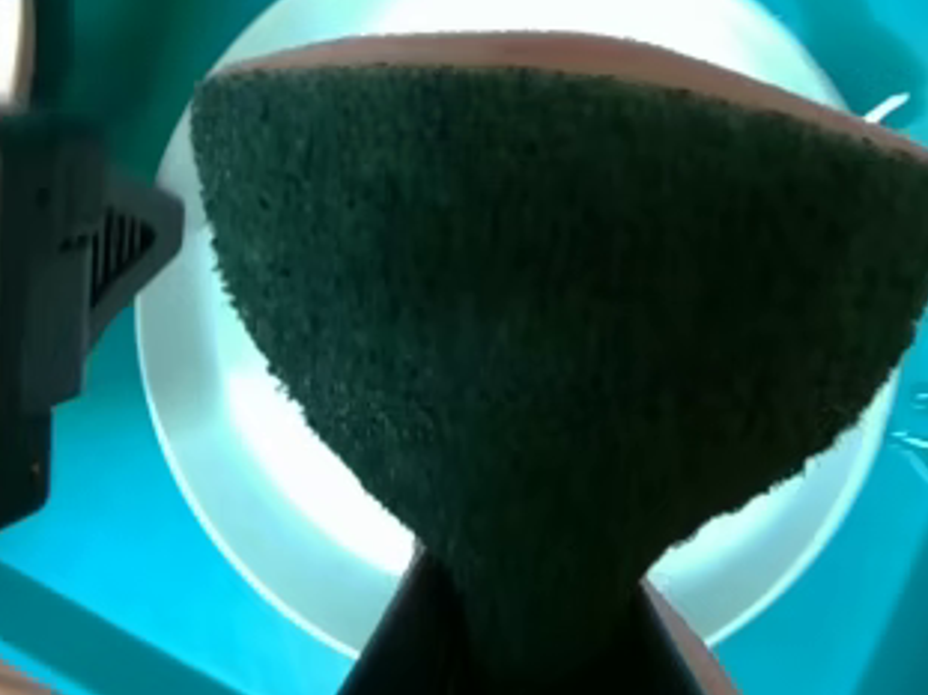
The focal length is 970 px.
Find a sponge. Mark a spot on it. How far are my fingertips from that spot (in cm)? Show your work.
Where the fingertips would meet: at (517, 575), depth ≈ 9.5 cm
Sponge: at (583, 272), depth ≈ 6.5 cm
Forward = object depth − fingertip depth = 6.5 − 9.5 = -3.0 cm
Right of the fingertips ≈ 0.4 cm
Down from the fingertips ≈ -3.1 cm
Straight-line distance = √(forward² + right² + down²) = √((-3.0)² + 0.4² + (-3.1)²) = 4.3 cm
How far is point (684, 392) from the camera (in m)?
0.067
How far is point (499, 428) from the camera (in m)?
0.068
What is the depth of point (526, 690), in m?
0.068
